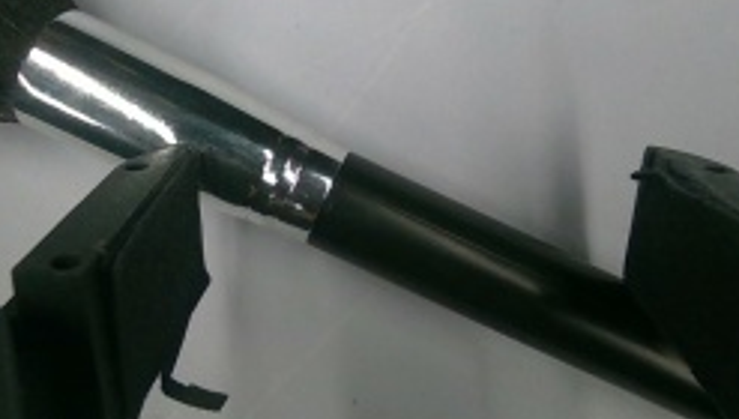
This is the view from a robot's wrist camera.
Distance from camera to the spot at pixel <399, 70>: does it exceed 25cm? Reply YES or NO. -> NO
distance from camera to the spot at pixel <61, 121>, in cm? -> 10.3cm.
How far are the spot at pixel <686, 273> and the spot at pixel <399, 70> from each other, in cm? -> That's roughly 5.6cm.
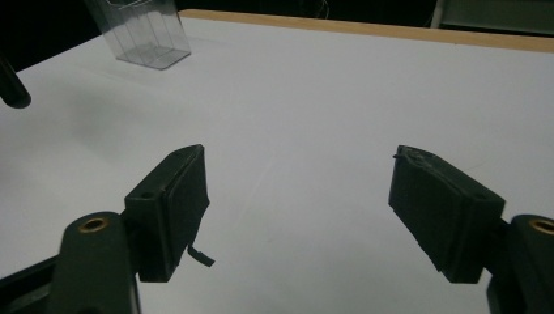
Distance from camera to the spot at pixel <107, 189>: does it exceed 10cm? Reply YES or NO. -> YES
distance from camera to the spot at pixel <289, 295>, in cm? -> 15.9cm.
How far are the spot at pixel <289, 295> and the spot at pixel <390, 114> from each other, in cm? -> That's roughly 18.3cm.
